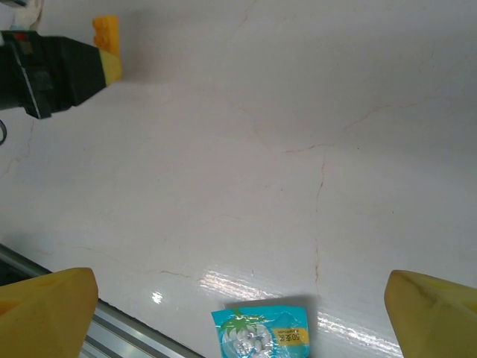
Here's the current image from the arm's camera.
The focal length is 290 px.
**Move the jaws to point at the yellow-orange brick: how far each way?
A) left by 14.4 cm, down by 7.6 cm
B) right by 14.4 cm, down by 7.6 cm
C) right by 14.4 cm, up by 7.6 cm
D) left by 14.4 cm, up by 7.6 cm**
D) left by 14.4 cm, up by 7.6 cm

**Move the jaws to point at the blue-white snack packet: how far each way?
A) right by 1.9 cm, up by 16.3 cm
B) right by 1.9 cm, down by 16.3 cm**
B) right by 1.9 cm, down by 16.3 cm

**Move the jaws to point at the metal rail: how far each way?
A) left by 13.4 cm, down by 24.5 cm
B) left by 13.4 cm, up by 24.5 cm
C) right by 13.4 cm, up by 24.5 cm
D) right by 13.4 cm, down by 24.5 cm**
A) left by 13.4 cm, down by 24.5 cm

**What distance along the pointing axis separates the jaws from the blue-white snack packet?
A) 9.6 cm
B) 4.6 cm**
A) 9.6 cm

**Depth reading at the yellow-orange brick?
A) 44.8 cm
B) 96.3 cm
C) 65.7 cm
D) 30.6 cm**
D) 30.6 cm

